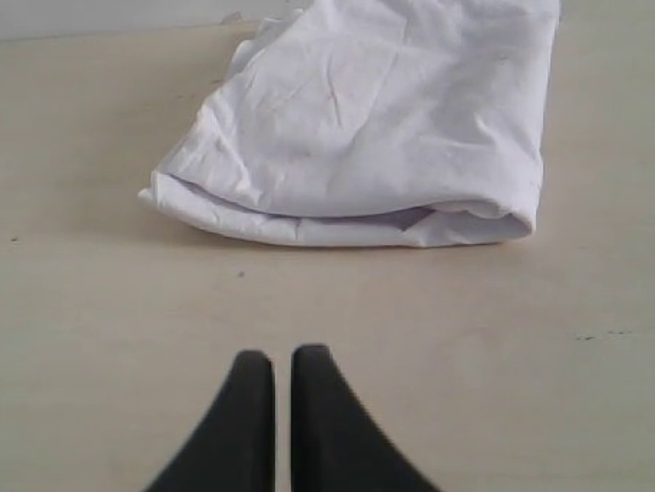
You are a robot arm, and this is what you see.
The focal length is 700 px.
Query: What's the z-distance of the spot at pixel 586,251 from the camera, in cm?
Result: Approximately 37.5 centimetres.
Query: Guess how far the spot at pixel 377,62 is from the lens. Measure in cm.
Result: Approximately 45.7 centimetres.
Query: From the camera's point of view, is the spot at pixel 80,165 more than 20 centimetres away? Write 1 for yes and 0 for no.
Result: 1
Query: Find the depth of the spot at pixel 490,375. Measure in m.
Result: Approximately 0.324 metres.
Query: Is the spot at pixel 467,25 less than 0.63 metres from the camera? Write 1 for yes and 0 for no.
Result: 1
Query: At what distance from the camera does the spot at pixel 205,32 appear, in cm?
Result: Approximately 68.0 centimetres.
